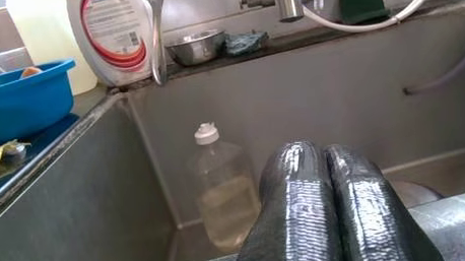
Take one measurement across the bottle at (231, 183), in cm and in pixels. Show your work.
Actual size ≈ 7.5 cm
Opposite edges: (197, 193), (252, 178)
Size in pixels = √((252 - 197)² + (193 - 178)²) = 57 px
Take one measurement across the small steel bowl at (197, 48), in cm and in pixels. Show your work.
Actual size ≈ 7.4 cm
Opposite edges: (172, 56), (224, 40)
Size in pixels = √((224 - 172)² + (56 - 40)²) = 54 px
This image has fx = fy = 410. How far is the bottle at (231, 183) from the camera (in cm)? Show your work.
Distance from the camera = focal length · actual size / size in pixels = 410 · 7.5 / 57 = 53.9 cm
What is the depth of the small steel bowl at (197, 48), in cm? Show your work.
Distance from the camera = focal length · actual size / size in pixels = 410 · 7.4 / 54 = 56.2 cm
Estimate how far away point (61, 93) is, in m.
0.422
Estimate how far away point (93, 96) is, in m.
0.515
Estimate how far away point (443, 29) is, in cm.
55.8
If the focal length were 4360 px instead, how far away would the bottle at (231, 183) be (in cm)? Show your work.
Distance from the camera = focal length · actual size / size in pixels = 4360 · 7.5 / 57 = 573.7 cm
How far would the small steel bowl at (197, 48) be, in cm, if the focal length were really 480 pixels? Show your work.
Distance from the camera = focal length · actual size / size in pixels = 480 · 7.4 / 54 = 65.8 cm
